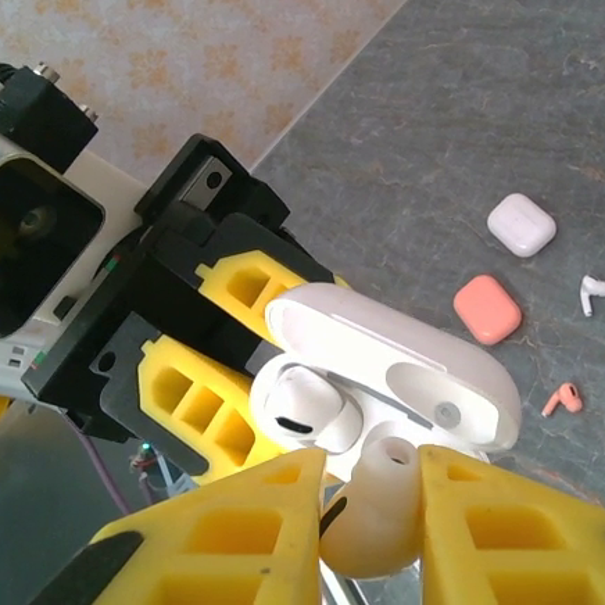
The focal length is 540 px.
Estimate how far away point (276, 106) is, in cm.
80.2
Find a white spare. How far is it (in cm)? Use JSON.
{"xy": [522, 224], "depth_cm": 47.4}
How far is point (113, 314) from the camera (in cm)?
16.3
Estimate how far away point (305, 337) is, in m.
0.122
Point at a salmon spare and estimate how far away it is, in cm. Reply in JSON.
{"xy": [487, 308], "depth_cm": 46.2}
